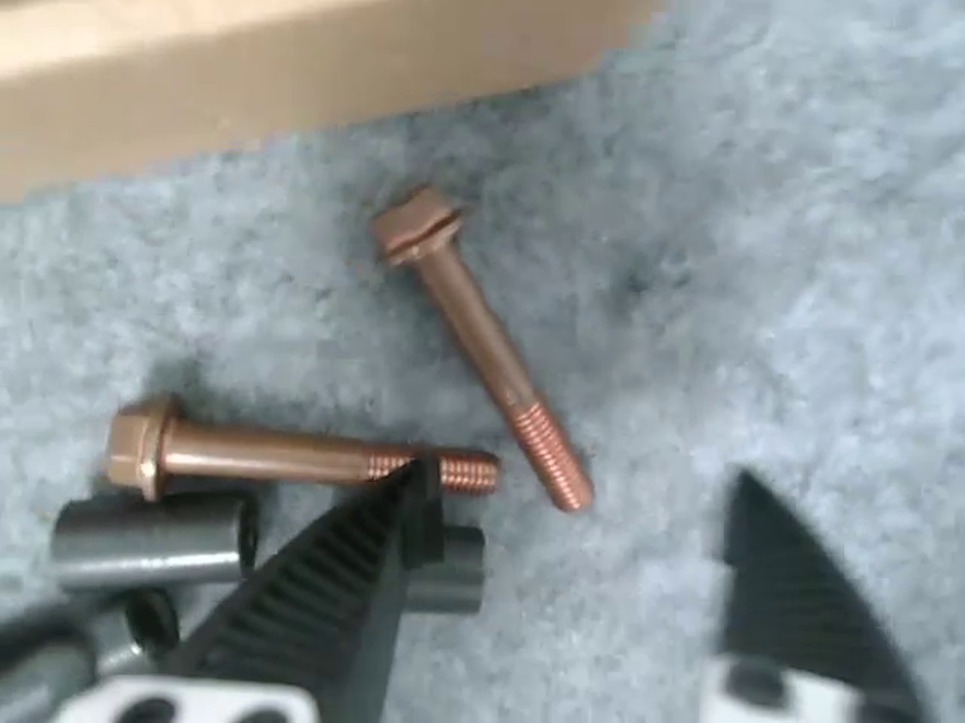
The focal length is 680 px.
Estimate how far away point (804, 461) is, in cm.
15.8
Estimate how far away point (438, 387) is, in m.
0.145
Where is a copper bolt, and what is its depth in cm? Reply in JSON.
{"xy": [416, 232], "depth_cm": 13.1}
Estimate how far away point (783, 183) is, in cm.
14.6
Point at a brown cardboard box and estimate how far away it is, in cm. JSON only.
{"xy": [115, 86], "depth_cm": 7.7}
